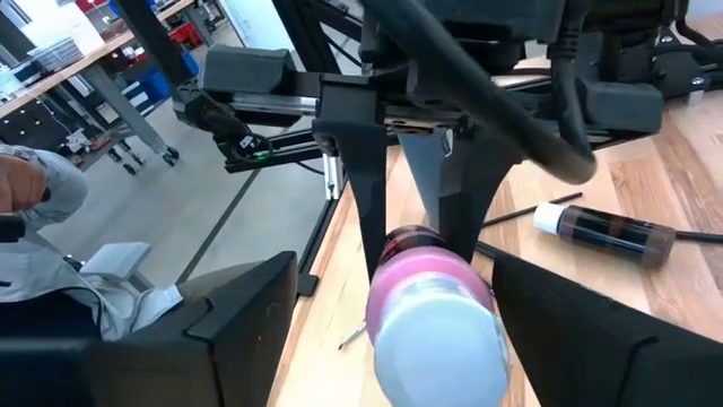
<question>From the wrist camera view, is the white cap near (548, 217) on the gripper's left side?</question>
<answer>nope</answer>
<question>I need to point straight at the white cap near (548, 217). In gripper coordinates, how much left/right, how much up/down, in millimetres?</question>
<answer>159 millimetres right; 72 millimetres down</answer>
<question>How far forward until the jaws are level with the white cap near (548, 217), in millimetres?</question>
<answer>211 millimetres</answer>
